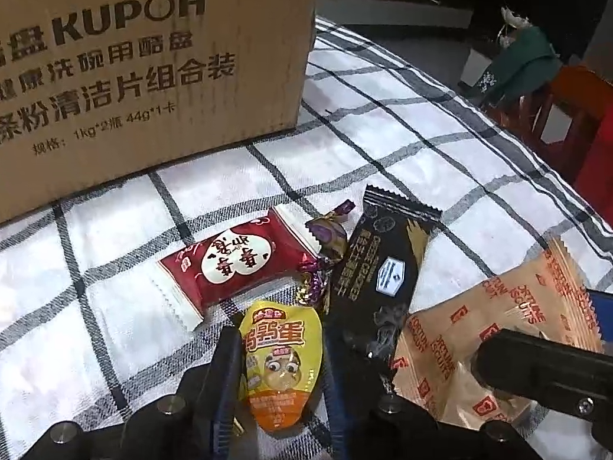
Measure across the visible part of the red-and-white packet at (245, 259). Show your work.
Actual size ≈ 6.6 cm
Opposite edges: (167, 298), (308, 229)
Size in the image = √((308 - 167)² + (298 - 229)²) = 157 px
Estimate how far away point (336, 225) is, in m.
0.161
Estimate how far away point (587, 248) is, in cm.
19.3
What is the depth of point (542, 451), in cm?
11.1
